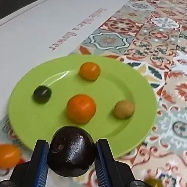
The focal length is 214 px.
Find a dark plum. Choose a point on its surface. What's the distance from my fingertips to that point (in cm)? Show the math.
Where the fingertips would meet: pixel (73, 146), depth ≈ 12.9 cm
Dark plum: pixel (72, 156), depth ≈ 10.7 cm
Forward = object depth - fingertip depth = 10.7 - 12.9 = -2.2 cm
Right of the fingertips ≈ -0.1 cm
Down from the fingertips ≈ -0.1 cm
Distance = √(forward² + right² + down²) = √((-2.2)² + (-0.1)² + (-0.1)²) = 2.2 cm
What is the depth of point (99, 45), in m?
0.464
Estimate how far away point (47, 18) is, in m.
0.594
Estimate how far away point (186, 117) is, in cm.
29.8
